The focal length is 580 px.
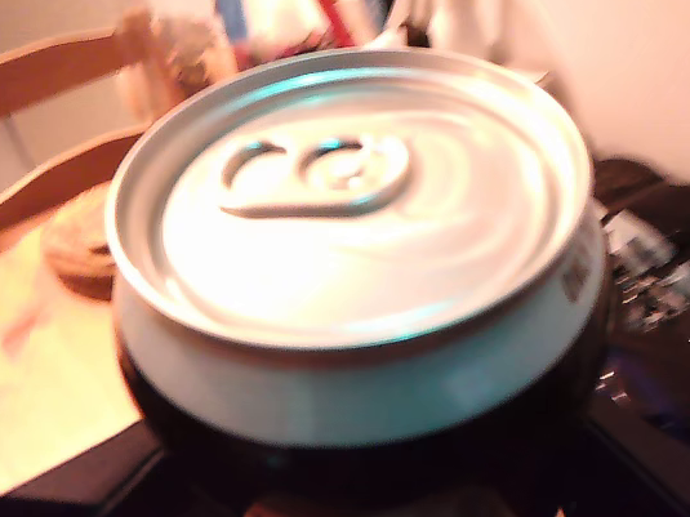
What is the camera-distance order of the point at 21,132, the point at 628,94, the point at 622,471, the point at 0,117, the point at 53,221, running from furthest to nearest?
1. the point at 21,132
2. the point at 0,117
3. the point at 53,221
4. the point at 628,94
5. the point at 622,471

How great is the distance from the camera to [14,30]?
58.10 inches

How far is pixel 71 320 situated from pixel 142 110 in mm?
364

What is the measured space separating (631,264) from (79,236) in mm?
508

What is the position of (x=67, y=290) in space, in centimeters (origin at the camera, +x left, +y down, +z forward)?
(27.9, 3.2, 60.9)

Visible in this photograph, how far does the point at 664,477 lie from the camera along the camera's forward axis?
0.265 ft

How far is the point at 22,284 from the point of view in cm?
62.6

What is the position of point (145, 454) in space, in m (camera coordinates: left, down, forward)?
(0.030, 0.030, 0.091)

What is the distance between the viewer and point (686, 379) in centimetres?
31.4

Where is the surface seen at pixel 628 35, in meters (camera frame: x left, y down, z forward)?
(-0.241, -0.190, 0.485)

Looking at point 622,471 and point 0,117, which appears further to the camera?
point 0,117

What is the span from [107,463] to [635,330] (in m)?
0.332

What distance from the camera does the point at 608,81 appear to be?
519 millimetres

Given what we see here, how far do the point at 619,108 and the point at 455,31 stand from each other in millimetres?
171

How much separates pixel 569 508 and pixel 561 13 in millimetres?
521

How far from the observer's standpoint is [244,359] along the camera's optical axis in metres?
0.062

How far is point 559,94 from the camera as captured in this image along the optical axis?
1.857ft

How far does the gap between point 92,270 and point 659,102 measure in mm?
542

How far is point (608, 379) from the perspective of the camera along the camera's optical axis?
320 mm

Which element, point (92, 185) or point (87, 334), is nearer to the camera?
point (87, 334)

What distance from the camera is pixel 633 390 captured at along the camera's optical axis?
0.312m

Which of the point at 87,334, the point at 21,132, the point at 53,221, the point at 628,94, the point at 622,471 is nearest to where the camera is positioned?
the point at 622,471

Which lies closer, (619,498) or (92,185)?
(619,498)
